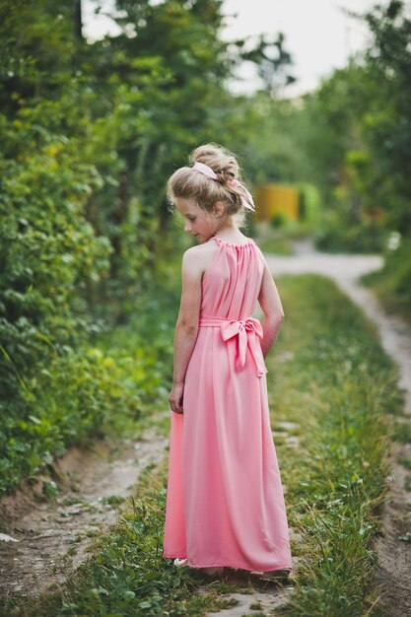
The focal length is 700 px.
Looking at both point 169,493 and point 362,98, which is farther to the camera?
point 362,98

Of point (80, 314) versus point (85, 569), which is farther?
point (80, 314)

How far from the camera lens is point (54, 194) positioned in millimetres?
5898

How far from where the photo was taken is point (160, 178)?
10.4 meters

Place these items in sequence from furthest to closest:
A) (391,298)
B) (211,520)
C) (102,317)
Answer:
(391,298)
(102,317)
(211,520)

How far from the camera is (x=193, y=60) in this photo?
9992mm

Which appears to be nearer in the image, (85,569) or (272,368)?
(85,569)

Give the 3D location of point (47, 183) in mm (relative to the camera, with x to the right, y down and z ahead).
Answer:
(-1306, -1033, 5836)

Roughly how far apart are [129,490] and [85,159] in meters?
3.51

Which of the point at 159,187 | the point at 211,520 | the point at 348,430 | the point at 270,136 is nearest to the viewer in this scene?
the point at 211,520

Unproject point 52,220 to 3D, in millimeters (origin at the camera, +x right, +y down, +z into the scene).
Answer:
(-1222, -706, 5637)

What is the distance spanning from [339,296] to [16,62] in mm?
9315

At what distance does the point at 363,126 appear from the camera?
50.8 ft

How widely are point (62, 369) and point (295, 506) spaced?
90.8 inches

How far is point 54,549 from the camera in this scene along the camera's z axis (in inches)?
165

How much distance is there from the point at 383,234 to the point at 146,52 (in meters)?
18.4

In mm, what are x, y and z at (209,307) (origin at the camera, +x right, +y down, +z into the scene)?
(19, -7, 3482)

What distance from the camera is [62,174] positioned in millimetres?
5914

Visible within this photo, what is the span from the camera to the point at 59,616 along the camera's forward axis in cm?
310

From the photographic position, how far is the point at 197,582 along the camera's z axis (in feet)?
11.2

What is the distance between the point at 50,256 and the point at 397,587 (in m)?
3.31

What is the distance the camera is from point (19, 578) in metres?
3.80

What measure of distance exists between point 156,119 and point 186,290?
7194 mm
